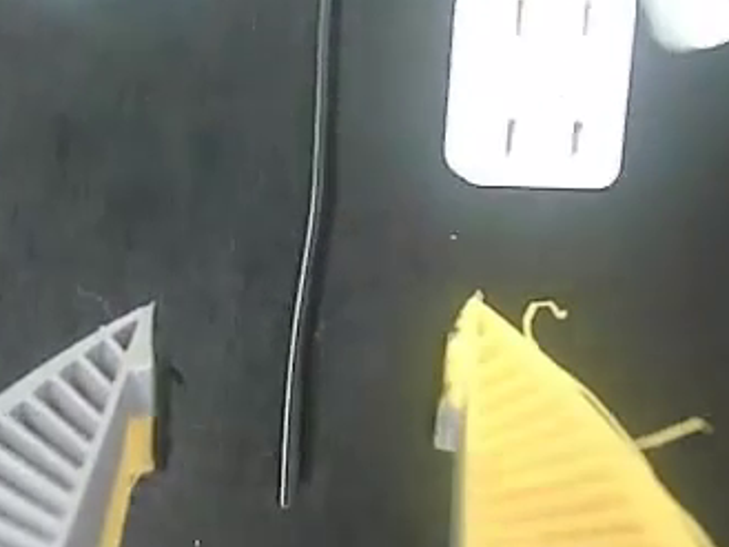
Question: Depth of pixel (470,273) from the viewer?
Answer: The depth is 20.9 cm.

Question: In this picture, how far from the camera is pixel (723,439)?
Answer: Approximately 22.3 cm.

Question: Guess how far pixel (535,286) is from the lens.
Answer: Approximately 21.0 cm.

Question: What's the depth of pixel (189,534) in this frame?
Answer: Looks like 22.1 cm.

